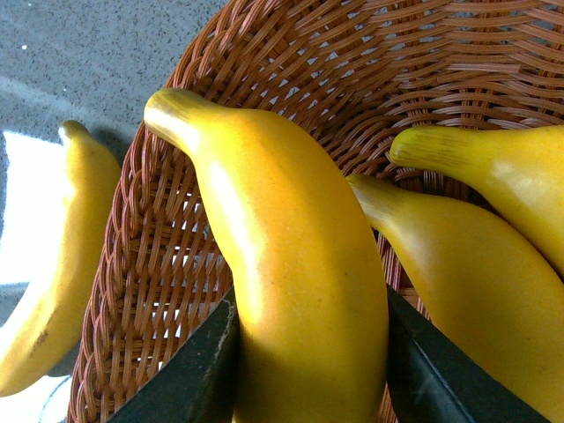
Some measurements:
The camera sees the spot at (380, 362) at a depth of 3.0 in.
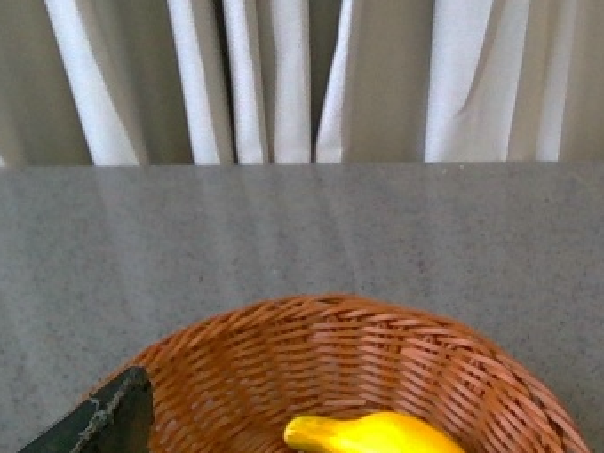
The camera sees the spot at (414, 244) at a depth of 21.4 in.
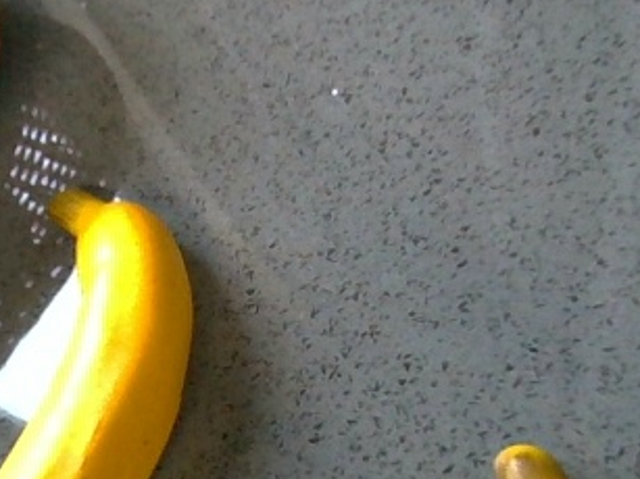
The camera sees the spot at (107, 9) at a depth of 15.0 in.
